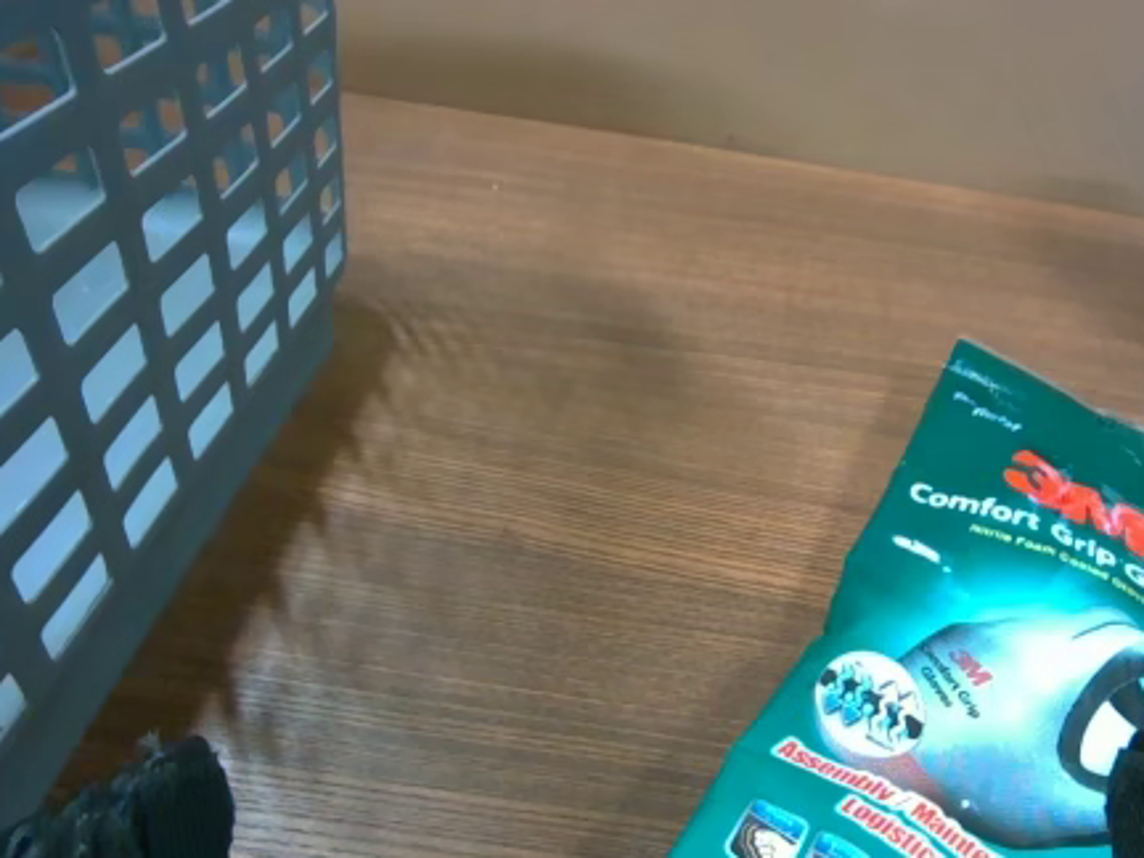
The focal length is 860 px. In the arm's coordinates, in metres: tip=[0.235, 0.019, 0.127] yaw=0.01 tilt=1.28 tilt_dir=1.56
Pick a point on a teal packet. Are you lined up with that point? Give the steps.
Teal packet: pixel (1039, 620)
Where the gripper would land if it went straight down: below the picture
Offset right in the picture ≈ 0.128 m
Offset up in the picture ≈ 0.124 m
Picture right, in the arm's axes = (cos(yaw), sin(yaw)) = (cos(0.01), sin(0.01)) = (1.000, 0.010)
Picture up, in the arm's axes = (-sin(yaw), cos(yaw)) = (-0.010, 1.000)
Move = offset right · picture right + offset up · picture up = 0.128 · (1.000, 0.010) + 0.124 · (-0.010, 1.000) = (0.127, 0.125) m
Target = tip + move = (0.235, 0.019) + (0.127, 0.125) = (0.362, 0.144) m
Length of the move = √(0.127² + 0.125²) = 0.178 m
Lined up (within 0.02 m)? 0.178 ≥ 0.02, so no
